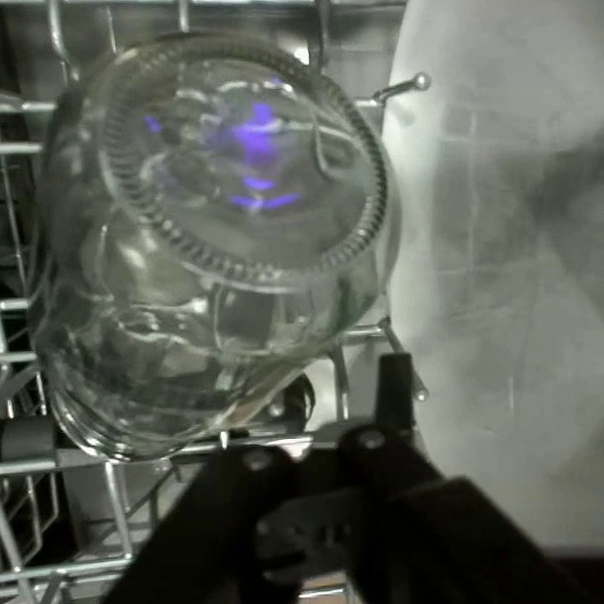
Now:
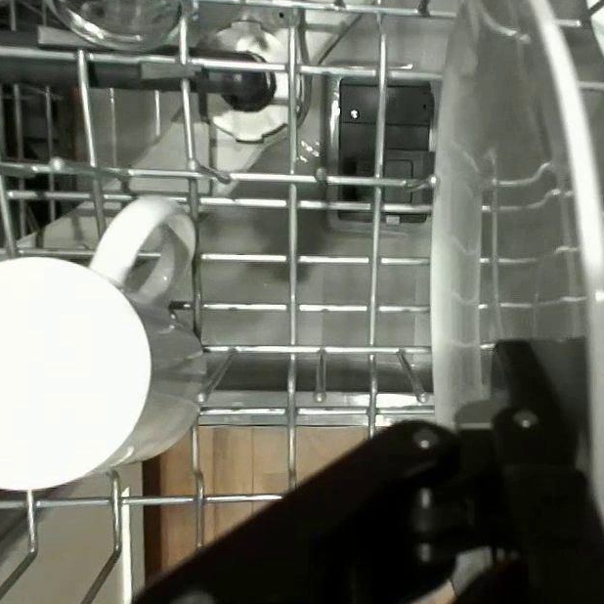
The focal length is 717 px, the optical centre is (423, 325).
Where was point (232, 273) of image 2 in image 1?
out of view
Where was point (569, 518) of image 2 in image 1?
on the gripper
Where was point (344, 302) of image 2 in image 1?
out of view
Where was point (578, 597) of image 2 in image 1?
on the gripper
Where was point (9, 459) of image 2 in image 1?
out of view
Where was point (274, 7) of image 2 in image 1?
hidden
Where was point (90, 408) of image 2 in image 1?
out of view
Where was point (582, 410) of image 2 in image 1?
on the gripper
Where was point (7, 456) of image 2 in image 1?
out of view
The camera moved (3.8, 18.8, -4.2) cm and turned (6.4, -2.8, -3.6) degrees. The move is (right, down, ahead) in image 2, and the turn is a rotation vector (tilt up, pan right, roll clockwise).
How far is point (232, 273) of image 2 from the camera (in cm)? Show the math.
In image 1: out of view, so can't triangulate
Estimated depth: about 36.1 cm
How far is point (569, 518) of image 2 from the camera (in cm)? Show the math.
In image 1: it moves with the camera, so can't triangulate
Estimated depth: about 9.4 cm
